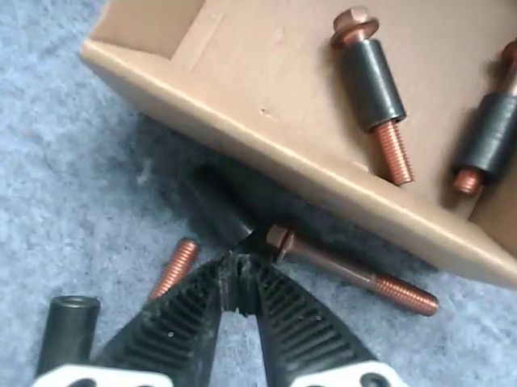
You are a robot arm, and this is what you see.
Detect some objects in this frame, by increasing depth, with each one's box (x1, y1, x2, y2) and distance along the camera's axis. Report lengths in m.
1. copper bolt: [330, 6, 414, 185], 0.143 m
2. copper bolt: [267, 225, 439, 316], 0.144 m
3. copper bolt: [453, 40, 517, 196], 0.145 m
4. copper bolt: [149, 238, 200, 300], 0.147 m
5. brown cardboard box: [82, 0, 517, 288], 0.160 m

